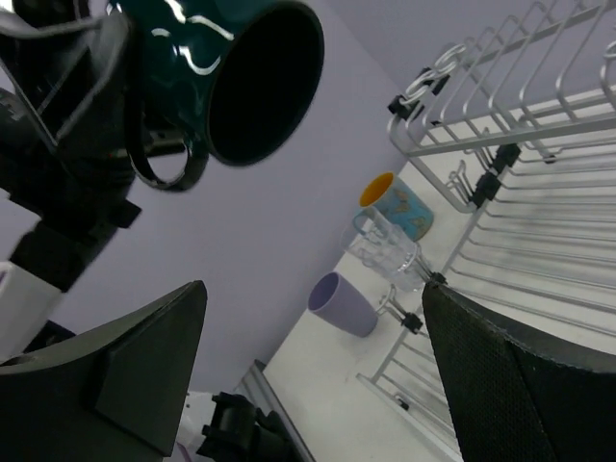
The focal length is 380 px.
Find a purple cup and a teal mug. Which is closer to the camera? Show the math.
Purple cup: pixel (334, 300), depth ~ 58.5 cm
Teal mug: pixel (234, 101), depth ~ 21.6 cm
Compare the depths: 21.6 < 58.5
Closer: teal mug
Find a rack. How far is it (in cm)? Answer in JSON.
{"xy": [533, 255], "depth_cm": 47.7}
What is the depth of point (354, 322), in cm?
61.3
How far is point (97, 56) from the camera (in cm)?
17.6
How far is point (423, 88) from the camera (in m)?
0.420
